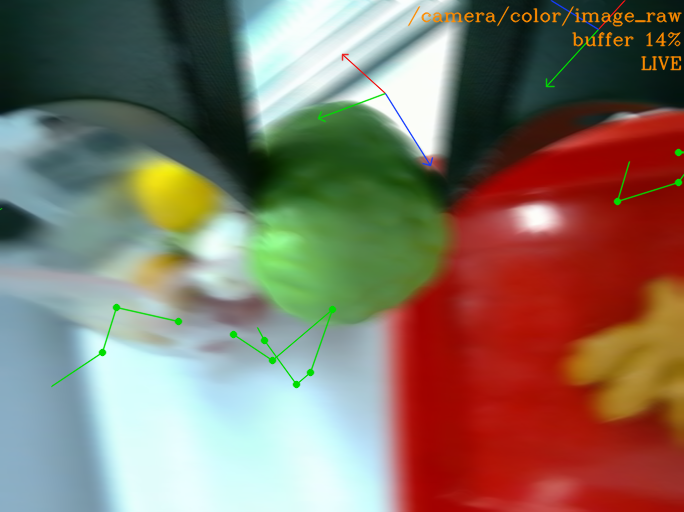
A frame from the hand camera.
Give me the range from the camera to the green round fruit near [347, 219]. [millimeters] I'd say 117 mm.
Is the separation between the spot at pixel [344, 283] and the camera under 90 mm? No.
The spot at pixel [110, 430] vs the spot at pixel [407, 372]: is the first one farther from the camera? Yes.
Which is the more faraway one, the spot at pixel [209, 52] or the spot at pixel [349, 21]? Looks like the spot at pixel [349, 21].
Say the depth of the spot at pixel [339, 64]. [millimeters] 459 mm, roughly.
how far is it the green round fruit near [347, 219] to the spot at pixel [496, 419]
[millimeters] Approximately 302 mm.
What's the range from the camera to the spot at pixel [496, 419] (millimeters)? 353 mm.
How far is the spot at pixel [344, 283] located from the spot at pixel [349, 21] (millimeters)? Approximately 418 mm.
